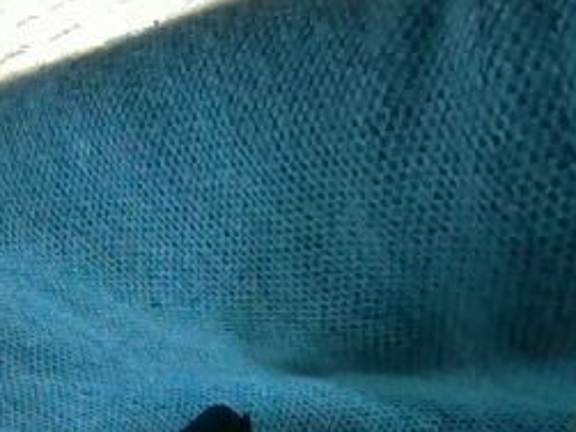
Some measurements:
How far does the camera sit from the surface at <159, 430> in centimetres?
13.9 cm.
How far does the camera sit from the surface at <506, 306> in centimetres?
8.5 cm.
How far does the camera sit from the surface at <377, 40> in centimetres?
8.1 cm.
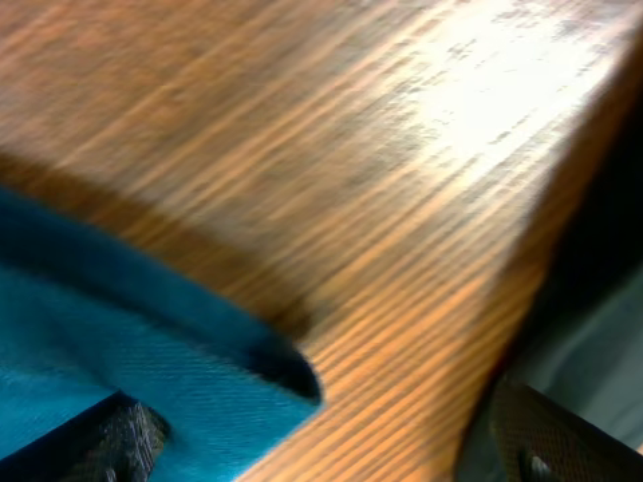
How far does the camera sit from the surface at <344, 85> in centimetres?
8.1 cm.
How far does the camera sit from the surface at <389, 56> in centimetres?
8.1 cm.
How far does the camera sit from the surface at <196, 173> in centimetres?
7.9 cm.
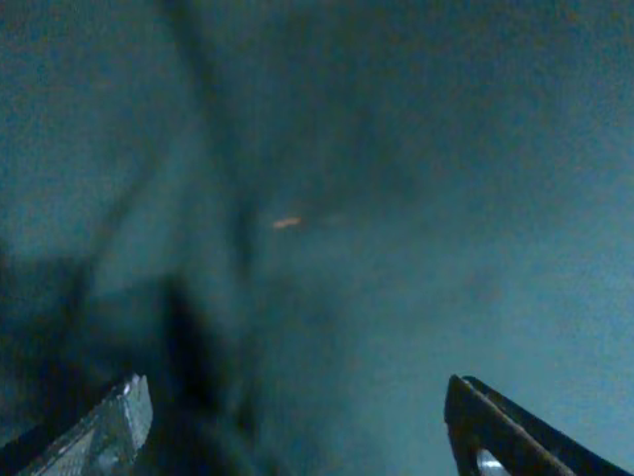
How far does the camera sit from the surface at <592, 217> in centimetres?
17.4 cm.
How far does the camera sit from the surface at <624, 365> in centimetres?
17.7 cm.
How far does the camera sit from the surface at <188, 333> in centimetres?
15.4 cm.
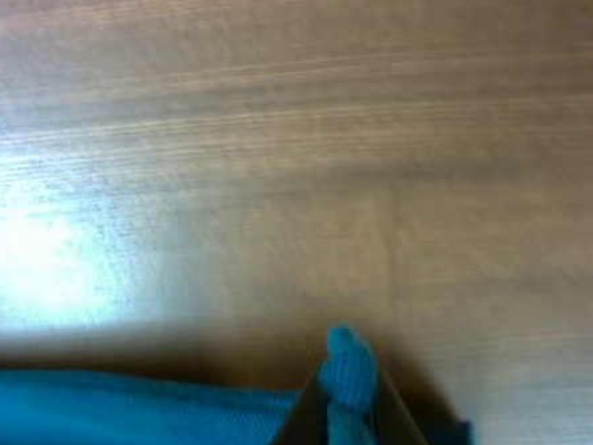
How far does the camera sit from the surface at <526, 409> in centimetres?
19.5 cm.
How far does the camera sit from the surface at <210, 86> in centimetres?
23.2 cm.
How far does the camera sit from the surface at <7, 24> in centimetres?
25.1 cm.
